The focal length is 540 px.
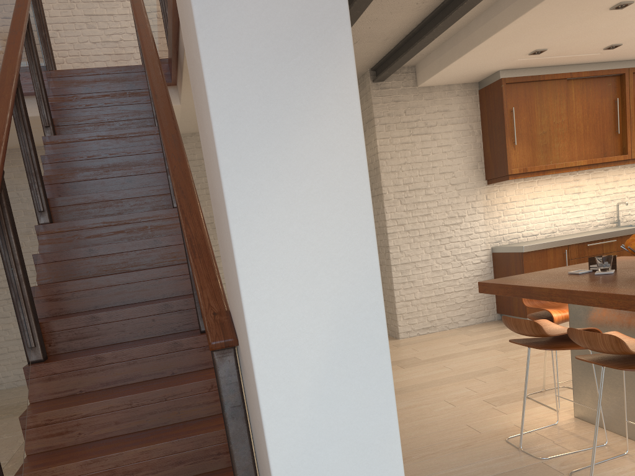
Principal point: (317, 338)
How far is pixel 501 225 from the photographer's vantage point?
21.6ft

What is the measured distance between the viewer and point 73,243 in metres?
3.61

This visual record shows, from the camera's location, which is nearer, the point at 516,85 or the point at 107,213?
the point at 107,213

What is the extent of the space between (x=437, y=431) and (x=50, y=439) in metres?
2.27

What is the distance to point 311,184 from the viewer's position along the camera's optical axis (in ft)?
5.29

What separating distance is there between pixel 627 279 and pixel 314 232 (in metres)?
1.93

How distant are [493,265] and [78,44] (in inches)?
224

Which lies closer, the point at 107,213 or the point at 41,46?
the point at 107,213

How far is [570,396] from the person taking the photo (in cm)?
381

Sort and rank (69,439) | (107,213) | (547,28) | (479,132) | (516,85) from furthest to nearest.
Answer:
(479,132) > (516,85) > (547,28) > (107,213) > (69,439)

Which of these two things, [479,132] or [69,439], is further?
[479,132]

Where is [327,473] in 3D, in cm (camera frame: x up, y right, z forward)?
(-44, 3, 176)

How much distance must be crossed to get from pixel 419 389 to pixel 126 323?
243 centimetres

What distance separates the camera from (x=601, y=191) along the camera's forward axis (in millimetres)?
6889

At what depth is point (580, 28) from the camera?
15.7 ft

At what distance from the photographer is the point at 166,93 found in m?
3.31

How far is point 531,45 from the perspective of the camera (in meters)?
5.10

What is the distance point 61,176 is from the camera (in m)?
3.98

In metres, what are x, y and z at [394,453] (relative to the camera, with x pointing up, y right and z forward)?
(-0.39, 0.26, 1.82)

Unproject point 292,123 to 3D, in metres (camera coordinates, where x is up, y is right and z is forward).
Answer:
(0.63, -0.07, 1.57)

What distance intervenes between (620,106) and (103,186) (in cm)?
586

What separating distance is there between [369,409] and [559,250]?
524cm

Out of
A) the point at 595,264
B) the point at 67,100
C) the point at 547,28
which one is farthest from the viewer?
the point at 67,100
